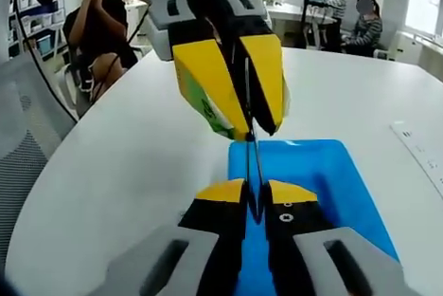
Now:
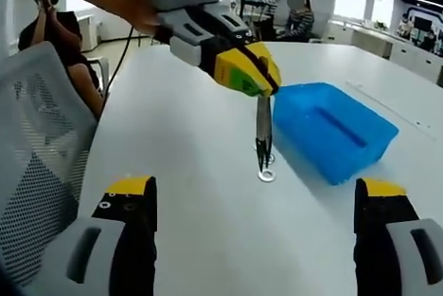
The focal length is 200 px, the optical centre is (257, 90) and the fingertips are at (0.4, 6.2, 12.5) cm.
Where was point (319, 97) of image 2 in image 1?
[323, 159]
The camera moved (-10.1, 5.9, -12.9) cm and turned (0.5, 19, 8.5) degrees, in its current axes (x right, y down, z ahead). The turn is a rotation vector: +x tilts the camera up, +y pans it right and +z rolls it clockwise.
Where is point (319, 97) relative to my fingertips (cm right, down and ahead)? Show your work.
Match in image 1: (323, 159)
Lens distortion: small
Without the rotation = (323, 159) rotated by (-0.5, -19, -8.5) degrees = (264, 152)
Parallax in x = 264 − 319 = -55 px
Pixels from centre = 264 − 257 = 7 px
Depth = (focal length × move right − pixels from centre × move ahead) ÷ parallax = (200 × (-10.1) − 7 × (-12.9)) ÷ (-55) = (-2020 − (-90.3)) ÷ (-55) = -1929.7 ÷ (-55) = 35.1 cm
Right of the camera ≈ 11.2 cm
Down from the camera ≈ 1.3 cm
From the fingertips = (right, down, depth) − fingertips = (11.2, 1.3, 35.1) − (0.4, 6.2, 12.5) = (10.8, -4.9, 22.6) cm
Would the fingertips close on that exact spot? no
